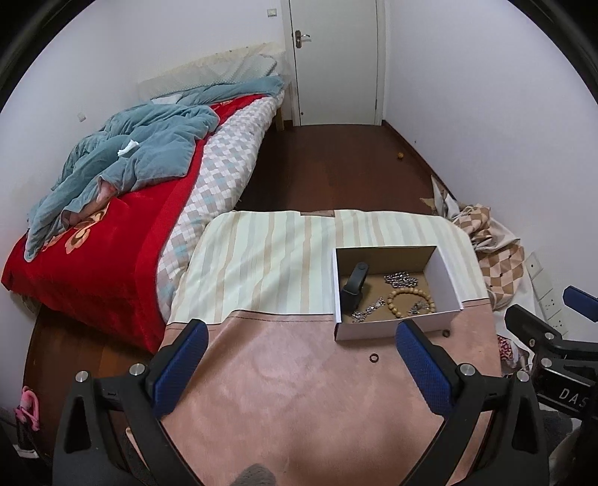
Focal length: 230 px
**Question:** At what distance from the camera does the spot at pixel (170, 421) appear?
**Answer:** approximately 229 millimeters

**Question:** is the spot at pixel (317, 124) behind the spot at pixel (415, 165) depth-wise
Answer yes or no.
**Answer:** yes

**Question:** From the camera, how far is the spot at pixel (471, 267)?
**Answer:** approximately 365 millimeters

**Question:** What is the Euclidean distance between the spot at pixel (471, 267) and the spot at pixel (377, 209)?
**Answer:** approximately 856 millimeters

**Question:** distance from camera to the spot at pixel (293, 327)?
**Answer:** approximately 331 millimeters

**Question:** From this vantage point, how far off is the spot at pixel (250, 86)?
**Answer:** approximately 1343 millimeters

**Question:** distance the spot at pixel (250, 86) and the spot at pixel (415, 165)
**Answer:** approximately 1368 millimeters

